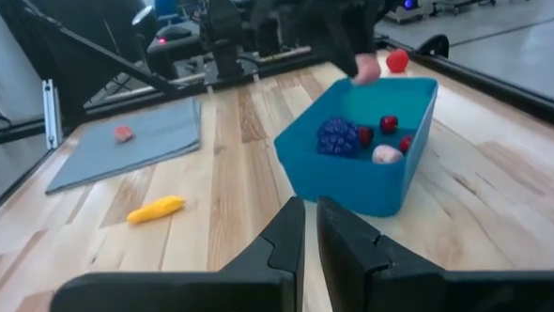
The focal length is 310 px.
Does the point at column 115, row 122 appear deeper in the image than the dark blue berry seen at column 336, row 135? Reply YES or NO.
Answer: YES
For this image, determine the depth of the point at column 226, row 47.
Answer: 0.662 metres
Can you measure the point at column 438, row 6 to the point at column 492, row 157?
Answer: 4.729 metres
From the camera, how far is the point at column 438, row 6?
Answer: 4.087 metres
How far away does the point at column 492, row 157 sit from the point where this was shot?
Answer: 0.319 metres
